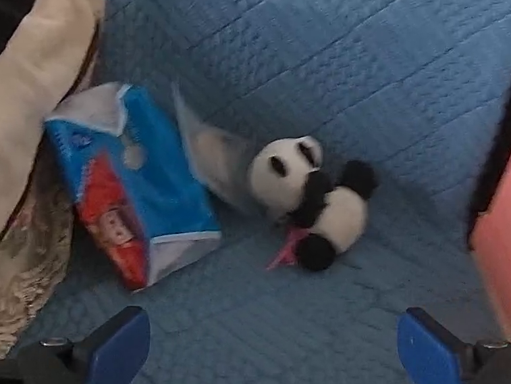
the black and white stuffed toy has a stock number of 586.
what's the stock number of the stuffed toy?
the stuffed toy's stock number is 586.

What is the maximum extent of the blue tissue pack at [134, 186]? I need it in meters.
0.145

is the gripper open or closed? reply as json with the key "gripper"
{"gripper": "open"}

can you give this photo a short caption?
toy panda beside a blue packet

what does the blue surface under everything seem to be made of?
quilted fabric

